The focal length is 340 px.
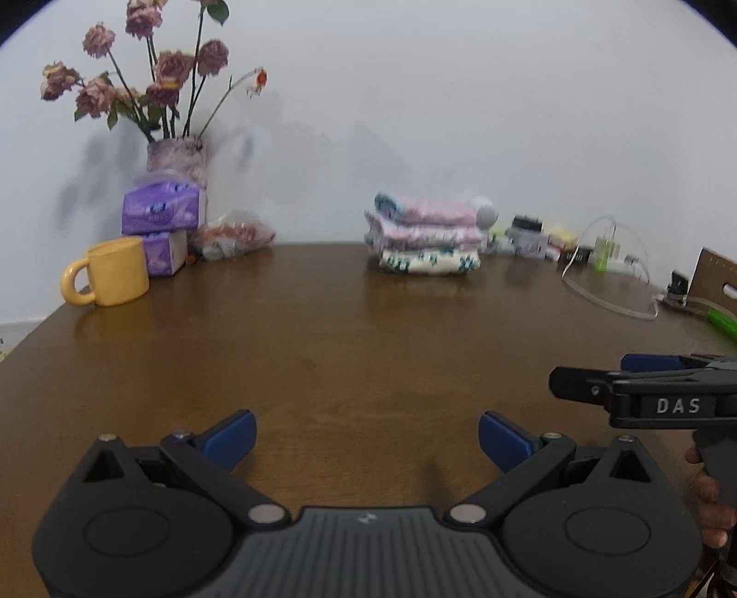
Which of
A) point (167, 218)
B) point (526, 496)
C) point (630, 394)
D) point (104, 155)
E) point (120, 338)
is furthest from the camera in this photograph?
point (104, 155)

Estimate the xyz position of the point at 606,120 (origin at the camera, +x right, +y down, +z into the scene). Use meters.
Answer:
(0.757, -0.664, 0.723)

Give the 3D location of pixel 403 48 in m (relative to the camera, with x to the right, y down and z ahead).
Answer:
(0.080, -0.651, 0.585)

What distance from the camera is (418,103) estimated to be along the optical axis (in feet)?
2.159

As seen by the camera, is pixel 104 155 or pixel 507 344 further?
pixel 104 155

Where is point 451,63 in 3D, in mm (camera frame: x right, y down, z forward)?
(200, -643, 616)

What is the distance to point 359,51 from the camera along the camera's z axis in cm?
57.5

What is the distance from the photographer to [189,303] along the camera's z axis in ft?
1.288

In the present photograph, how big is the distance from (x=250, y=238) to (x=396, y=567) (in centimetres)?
64.1

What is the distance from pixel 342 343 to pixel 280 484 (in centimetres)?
17.2

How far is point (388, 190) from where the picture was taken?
74.2 cm

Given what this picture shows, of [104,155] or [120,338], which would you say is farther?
[104,155]

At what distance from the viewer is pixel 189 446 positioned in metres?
0.085

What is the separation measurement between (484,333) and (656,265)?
4.185 ft

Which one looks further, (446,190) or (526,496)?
(446,190)

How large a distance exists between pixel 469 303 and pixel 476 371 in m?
0.177

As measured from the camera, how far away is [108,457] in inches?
2.72

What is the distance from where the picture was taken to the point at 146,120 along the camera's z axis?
0.444 meters

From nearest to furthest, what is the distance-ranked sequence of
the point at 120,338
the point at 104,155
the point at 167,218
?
the point at 120,338 → the point at 167,218 → the point at 104,155

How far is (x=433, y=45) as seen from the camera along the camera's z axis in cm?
58.6

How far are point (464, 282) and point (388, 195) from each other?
19.0cm

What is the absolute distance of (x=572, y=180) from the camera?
0.804 m

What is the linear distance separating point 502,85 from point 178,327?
0.896 metres
